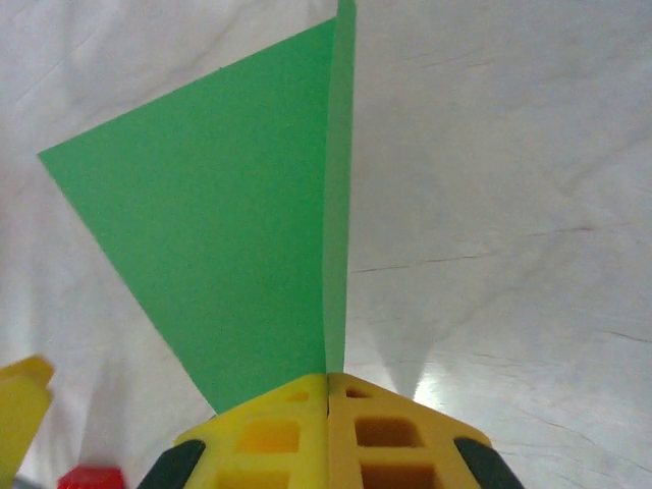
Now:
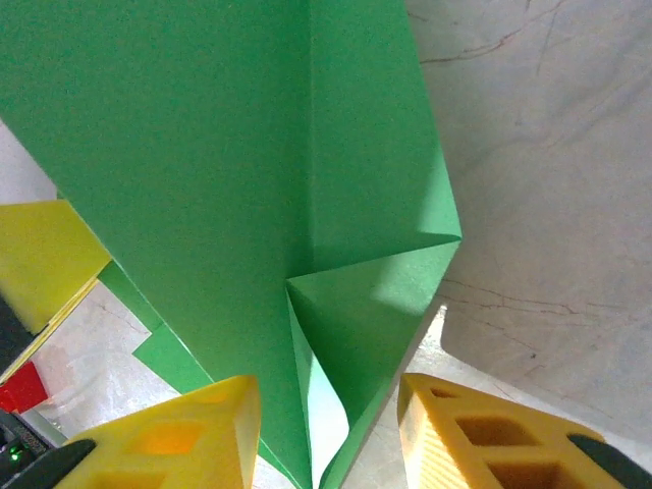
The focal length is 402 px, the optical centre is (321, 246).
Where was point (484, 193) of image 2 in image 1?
[496, 313]
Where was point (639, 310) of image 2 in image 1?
[571, 359]
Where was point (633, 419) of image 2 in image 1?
[581, 412]
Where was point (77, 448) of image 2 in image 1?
on the gripper
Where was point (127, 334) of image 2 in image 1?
hidden
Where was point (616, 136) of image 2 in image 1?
[547, 289]
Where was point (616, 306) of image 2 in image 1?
[562, 358]
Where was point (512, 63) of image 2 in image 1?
[501, 260]
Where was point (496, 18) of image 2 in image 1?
[492, 244]
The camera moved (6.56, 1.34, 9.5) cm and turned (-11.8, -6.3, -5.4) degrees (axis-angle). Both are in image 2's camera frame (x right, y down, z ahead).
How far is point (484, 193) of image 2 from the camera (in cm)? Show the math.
Match in image 1: (496, 313)
Lens distortion: small
Corrected for the turn = (496, 313) rotated by (11.8, 6.3, 5.4) degrees = (544, 250)
Disparity in x = 544 - 484 = 60 px
Pixels from centre = 544 - 321 = 223 px
Depth = (focal length * move right - pixels from centre * move ahead) / disparity = (402 * 6.56 - 223 * 9.5) / 60 = (2637.12 - 2118.5) / 60 = 518.62 / 60 = 8.6 cm
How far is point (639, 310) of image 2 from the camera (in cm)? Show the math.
Match in image 1: (571, 359)
Lens distortion: small
Corrected for the turn = (571, 359) rotated by (11.8, 6.3, 5.4) degrees = (616, 304)
Disparity in x = 616 - 639 = -23 px
Pixels from centre = 616 - 321 = 295 px
Depth = (focal length * move right - pixels from centre * move ahead) / disparity = (402 * 6.56 - 295 * 9.5) / (-23) = (2637.12 - 2802.5) / (-23) = -165.38 / (-23) = 7.2 cm
